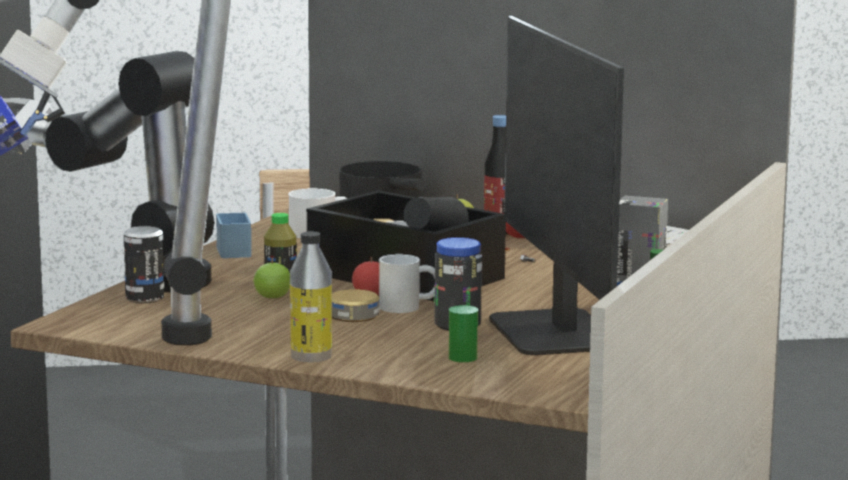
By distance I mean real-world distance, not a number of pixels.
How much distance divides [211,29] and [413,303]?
606 mm

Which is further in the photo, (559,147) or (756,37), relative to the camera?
(756,37)

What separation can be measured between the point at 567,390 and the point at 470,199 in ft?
3.81

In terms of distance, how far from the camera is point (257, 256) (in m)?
3.58

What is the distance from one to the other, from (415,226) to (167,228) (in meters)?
0.43

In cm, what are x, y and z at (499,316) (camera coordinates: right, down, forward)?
(12.5, 12.7, 316.5)

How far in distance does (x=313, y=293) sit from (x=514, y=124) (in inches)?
21.28

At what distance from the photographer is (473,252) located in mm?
3087

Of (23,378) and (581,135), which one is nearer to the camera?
(581,135)

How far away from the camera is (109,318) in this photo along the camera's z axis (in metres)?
3.17

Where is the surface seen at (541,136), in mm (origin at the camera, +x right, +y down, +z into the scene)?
(191, -168, 3102)

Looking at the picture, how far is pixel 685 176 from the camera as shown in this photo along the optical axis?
374.2cm

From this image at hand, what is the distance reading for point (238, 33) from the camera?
229.42 inches

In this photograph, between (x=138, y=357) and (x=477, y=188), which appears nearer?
(x=138, y=357)

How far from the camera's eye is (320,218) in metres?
3.42

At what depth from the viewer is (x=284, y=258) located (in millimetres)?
3348

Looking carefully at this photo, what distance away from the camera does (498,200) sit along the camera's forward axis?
373.9cm
